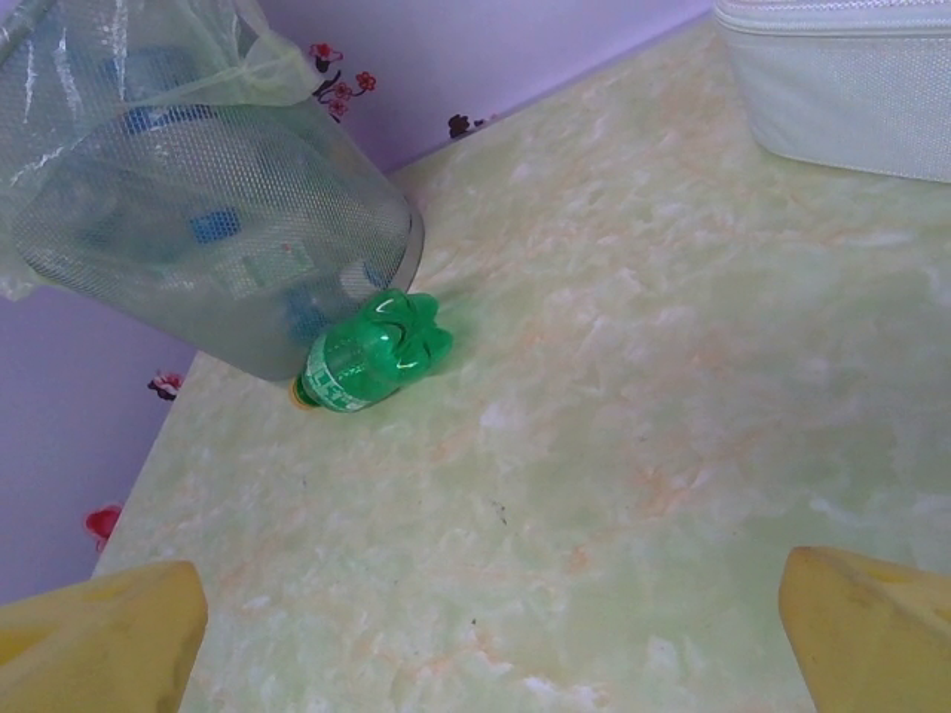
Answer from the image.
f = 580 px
what's the forward distance to the green plastic bottle from the fingertips along the gripper's axis 27.0 cm
what's the forward distance to the white box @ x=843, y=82 from the fingertips along the gripper's axis 20.6 cm
How far apart sideways are the gripper tips and the white box, and in what direction? right by 15.5 cm
How far should the fingers shift up or down, in the wrist frame, to be in line with the white box? up by 7.6 cm
